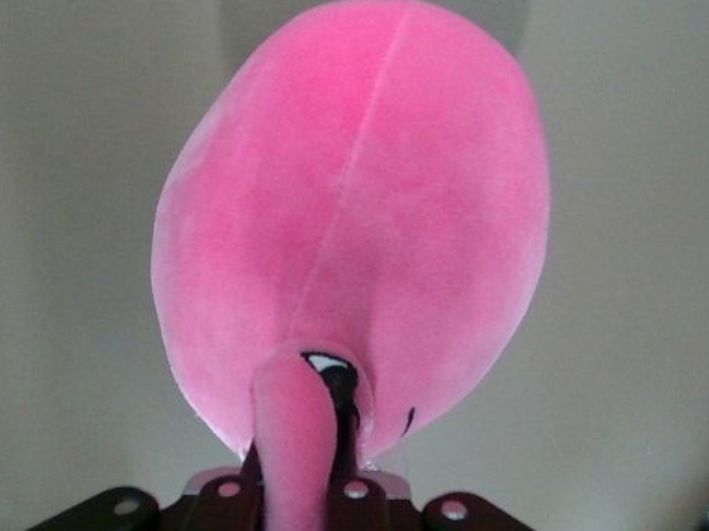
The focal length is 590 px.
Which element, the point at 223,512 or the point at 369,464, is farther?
the point at 369,464

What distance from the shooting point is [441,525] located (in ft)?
0.357

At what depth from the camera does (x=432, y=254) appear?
153 mm

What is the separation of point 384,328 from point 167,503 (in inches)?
7.93

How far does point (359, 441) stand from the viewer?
0.504ft

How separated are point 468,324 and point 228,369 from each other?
66 millimetres

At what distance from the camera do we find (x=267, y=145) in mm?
150

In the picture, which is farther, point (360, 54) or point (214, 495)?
point (360, 54)

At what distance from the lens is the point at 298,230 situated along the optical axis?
149mm

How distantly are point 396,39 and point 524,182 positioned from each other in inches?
2.01

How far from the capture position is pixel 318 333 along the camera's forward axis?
15.1 cm

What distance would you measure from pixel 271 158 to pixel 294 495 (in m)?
0.081

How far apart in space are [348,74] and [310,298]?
58mm

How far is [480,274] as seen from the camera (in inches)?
6.20

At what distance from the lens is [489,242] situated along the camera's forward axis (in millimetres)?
156

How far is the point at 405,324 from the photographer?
15.6 centimetres

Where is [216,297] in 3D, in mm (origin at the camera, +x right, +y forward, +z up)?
(-36, 152, -8)

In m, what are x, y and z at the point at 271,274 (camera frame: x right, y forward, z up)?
(-0.021, 0.150, -0.002)

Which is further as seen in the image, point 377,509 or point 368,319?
point 368,319

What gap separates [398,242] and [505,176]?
34 millimetres

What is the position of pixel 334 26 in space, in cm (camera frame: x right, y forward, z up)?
(-0.5, 15.5, 6.4)
